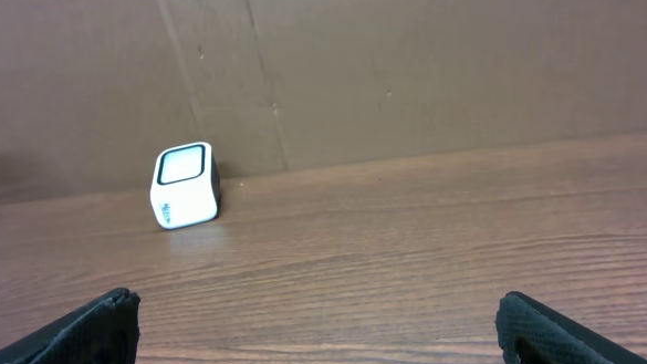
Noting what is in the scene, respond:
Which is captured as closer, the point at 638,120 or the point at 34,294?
the point at 34,294

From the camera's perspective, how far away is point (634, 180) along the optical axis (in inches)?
17.14

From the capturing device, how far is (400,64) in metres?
0.55

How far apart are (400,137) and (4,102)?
0.75 metres

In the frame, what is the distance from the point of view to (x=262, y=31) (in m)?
0.55

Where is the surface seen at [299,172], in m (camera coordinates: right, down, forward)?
(-0.043, -0.018, 0.644)

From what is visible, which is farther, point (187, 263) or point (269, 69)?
point (269, 69)

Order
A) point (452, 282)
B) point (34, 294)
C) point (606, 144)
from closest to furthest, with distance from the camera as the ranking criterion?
point (452, 282) → point (34, 294) → point (606, 144)

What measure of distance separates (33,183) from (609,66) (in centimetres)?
107.8

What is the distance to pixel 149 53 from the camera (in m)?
0.59

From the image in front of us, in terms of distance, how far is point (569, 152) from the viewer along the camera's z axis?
0.53m

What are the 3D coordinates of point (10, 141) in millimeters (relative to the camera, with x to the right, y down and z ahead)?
(-633, -83, 723)

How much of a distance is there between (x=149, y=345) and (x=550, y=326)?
1.192 ft

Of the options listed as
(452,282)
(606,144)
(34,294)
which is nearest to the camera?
(452,282)

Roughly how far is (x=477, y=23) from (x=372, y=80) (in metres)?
0.17

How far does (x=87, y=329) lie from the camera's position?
0.248 ft

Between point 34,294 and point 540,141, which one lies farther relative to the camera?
point 540,141

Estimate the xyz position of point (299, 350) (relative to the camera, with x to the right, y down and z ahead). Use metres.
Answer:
(-0.021, 0.143, 0.307)

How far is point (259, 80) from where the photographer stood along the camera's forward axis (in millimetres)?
590

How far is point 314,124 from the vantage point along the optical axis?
61.2 cm

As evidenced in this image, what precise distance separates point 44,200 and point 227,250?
54.5 centimetres

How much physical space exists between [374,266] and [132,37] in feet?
1.75

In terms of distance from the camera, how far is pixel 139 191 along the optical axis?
699 millimetres
